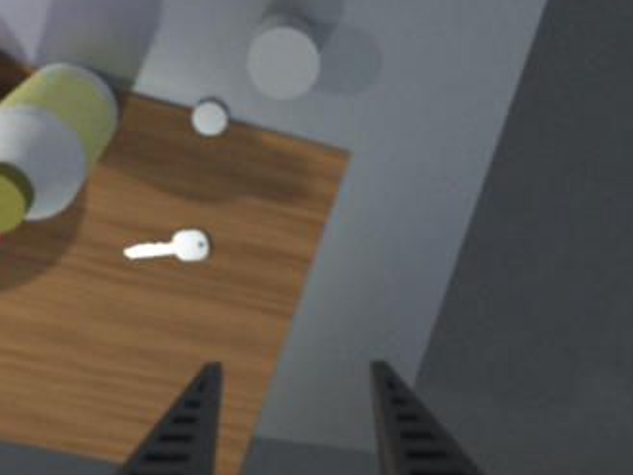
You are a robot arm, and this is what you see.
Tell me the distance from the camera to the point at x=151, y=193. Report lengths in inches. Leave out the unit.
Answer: 17.5
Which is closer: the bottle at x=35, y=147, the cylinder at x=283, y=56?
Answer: bottle
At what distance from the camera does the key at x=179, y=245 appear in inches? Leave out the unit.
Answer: 18.1
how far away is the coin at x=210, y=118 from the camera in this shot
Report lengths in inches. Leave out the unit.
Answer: 16.5
